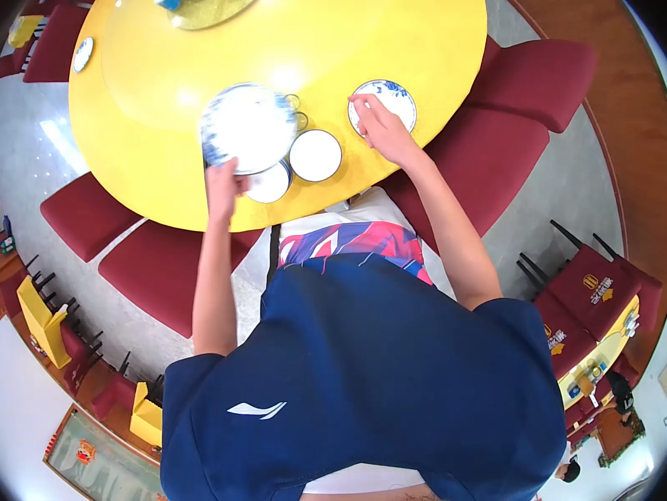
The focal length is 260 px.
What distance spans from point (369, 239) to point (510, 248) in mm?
1520

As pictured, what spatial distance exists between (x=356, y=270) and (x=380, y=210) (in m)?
0.329

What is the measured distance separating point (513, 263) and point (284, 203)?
1700 mm

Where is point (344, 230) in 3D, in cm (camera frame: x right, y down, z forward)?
(2.3, -4.1, 52.2)

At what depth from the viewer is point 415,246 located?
0.506 meters

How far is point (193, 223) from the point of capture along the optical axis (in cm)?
74.8

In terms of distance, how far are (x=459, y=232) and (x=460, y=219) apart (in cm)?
1.9

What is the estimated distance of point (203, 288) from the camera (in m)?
0.397

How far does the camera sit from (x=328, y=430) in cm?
14.9

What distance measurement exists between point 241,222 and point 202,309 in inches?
13.73

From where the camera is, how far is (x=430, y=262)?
1.848 ft

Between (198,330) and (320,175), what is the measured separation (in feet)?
1.303

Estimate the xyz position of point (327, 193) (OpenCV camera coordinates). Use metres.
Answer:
(-0.015, -0.148, 0.658)

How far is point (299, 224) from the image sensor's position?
654 mm

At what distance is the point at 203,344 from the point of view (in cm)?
36.9

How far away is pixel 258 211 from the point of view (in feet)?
2.204

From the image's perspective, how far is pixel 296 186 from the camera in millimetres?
642

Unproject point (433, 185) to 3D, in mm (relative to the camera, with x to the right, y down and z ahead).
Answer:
(146, -95, 348)
